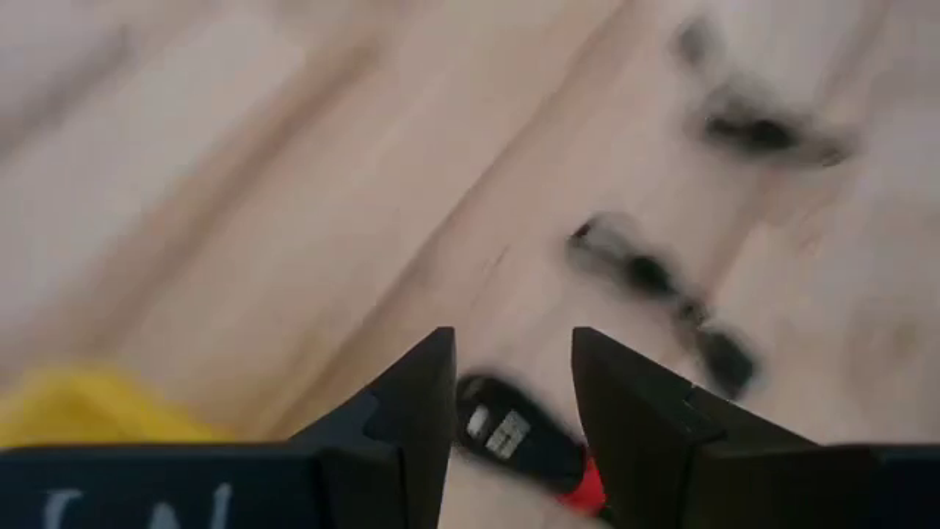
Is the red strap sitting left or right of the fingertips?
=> Easy: right.
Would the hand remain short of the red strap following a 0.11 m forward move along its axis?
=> nope
